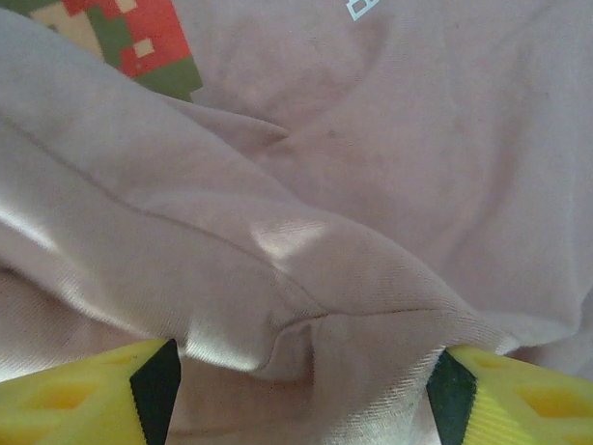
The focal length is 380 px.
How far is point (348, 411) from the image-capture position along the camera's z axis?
91mm

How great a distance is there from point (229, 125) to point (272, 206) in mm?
51

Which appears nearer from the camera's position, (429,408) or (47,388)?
(47,388)

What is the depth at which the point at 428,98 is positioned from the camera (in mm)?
151

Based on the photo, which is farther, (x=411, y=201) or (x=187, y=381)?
(x=411, y=201)

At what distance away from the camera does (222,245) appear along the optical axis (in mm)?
104

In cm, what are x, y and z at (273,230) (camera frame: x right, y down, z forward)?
(-0.6, 0.2, 10.3)

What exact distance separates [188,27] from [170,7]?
0.011 metres

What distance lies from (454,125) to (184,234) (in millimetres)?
115

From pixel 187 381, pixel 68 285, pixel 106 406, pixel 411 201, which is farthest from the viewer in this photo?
pixel 411 201

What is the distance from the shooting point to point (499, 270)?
0.145 metres

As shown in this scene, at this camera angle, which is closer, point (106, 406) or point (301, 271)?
point (106, 406)

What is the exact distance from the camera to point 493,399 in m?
0.064

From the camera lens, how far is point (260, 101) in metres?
0.149

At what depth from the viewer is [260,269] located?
0.105 m

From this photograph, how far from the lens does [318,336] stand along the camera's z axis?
4.08 inches

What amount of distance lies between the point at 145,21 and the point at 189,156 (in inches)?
3.08

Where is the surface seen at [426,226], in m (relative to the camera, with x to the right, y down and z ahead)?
(0.050, 0.002, 0.146)

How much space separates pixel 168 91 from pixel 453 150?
116mm

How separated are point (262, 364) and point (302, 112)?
0.311 ft

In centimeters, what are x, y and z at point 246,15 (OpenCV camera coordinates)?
(-2.0, -8.1, 14.9)

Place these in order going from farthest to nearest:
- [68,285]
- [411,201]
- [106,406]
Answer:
1. [411,201]
2. [68,285]
3. [106,406]

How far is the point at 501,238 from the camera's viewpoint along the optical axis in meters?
0.146
